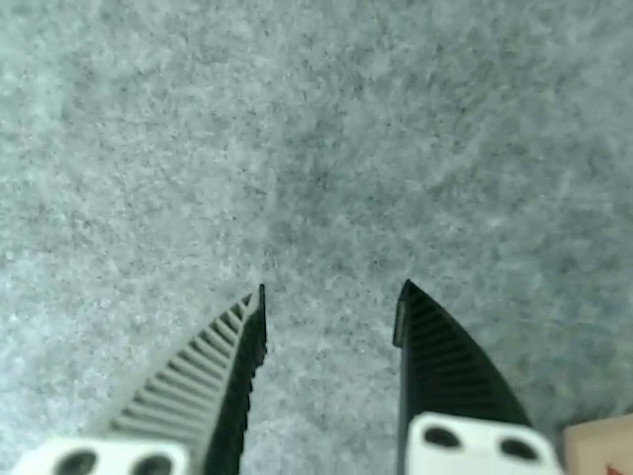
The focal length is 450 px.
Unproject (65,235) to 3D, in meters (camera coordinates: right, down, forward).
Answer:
(-0.066, 0.000, 0.125)

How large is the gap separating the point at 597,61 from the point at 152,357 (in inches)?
5.65

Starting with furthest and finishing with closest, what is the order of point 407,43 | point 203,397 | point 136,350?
1. point 136,350
2. point 407,43
3. point 203,397

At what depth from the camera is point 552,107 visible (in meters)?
0.115

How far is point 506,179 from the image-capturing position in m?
0.119

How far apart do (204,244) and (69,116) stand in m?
0.047

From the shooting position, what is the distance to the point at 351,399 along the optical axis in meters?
0.135

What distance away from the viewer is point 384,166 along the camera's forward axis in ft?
0.389

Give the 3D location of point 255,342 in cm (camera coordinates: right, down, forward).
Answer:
(-1.2, 2.6, 10.9)

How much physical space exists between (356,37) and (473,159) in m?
0.043

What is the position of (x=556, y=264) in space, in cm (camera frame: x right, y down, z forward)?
(6.9, 0.8, 12.5)

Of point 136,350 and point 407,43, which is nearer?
point 407,43

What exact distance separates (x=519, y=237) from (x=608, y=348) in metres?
0.045

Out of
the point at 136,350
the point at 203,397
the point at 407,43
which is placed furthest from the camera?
the point at 136,350

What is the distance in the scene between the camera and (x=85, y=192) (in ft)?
0.398

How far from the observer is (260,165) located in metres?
0.118

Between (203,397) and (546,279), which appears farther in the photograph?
(546,279)

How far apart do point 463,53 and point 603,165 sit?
47mm

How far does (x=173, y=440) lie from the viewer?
76 millimetres

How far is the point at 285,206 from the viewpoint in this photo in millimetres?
121

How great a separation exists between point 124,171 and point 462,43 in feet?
0.304

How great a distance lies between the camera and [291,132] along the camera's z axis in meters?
0.116

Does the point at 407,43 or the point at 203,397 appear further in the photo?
the point at 407,43
